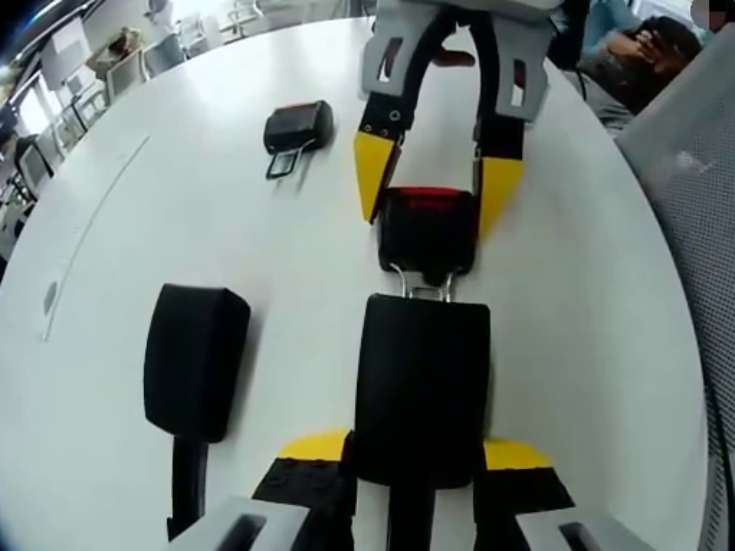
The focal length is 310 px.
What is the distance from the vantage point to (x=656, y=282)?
138 mm

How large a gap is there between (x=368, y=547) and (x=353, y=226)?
0.17m

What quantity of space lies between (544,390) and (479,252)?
0.08 m

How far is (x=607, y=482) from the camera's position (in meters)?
0.09

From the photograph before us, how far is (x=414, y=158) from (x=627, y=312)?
0.18 metres

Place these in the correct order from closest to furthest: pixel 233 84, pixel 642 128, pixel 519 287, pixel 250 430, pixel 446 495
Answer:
pixel 446 495 < pixel 250 430 < pixel 519 287 < pixel 642 128 < pixel 233 84

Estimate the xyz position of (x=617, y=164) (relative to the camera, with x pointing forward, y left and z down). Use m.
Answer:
(0.195, -0.222, -0.107)

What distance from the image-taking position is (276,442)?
0.406 ft

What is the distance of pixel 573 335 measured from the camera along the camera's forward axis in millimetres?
132

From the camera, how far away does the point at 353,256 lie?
0.553ft

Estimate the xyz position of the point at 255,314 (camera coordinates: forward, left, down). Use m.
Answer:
(0.157, 0.061, 0.020)

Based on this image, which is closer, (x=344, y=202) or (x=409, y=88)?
(x=409, y=88)

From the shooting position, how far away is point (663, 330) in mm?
123

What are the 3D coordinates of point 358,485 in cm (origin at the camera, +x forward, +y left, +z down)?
(11.1, 0.7, 9.1)

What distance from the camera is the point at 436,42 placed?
0.429ft

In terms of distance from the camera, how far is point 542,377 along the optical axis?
0.409 feet

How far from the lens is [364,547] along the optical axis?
95mm

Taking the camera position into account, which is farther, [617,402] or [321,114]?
[321,114]

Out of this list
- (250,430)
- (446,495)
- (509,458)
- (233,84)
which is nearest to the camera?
(509,458)

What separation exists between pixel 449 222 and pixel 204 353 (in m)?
0.13

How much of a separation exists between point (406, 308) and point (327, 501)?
0.251 ft

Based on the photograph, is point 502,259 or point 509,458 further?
point 502,259

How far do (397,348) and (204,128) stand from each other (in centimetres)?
31.3
